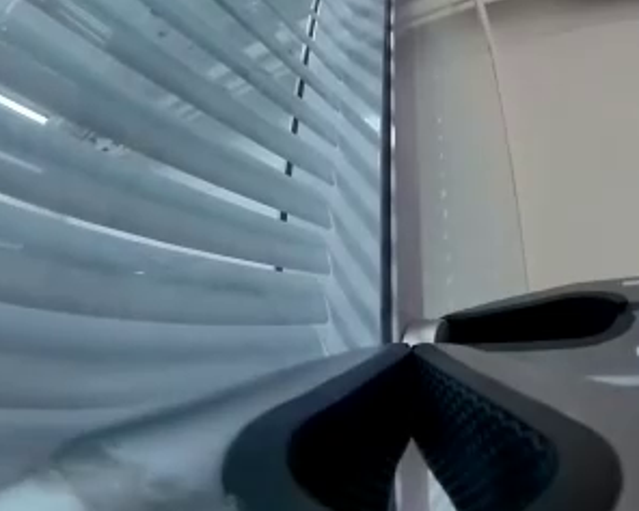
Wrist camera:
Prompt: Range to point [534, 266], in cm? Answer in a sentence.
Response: Point [534, 266] lies at roughly 124.7 cm from the camera.

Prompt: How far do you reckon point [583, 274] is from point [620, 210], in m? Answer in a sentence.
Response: The distance of point [583, 274] from point [620, 210] is about 0.342 m.

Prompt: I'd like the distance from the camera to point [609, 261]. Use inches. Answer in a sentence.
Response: The distance from the camera to point [609, 261] is 41.4 in.

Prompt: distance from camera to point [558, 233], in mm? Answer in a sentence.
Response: The depth of point [558, 233] is 1198 mm.

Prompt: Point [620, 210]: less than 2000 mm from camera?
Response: Yes

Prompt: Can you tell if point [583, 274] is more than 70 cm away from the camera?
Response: Yes

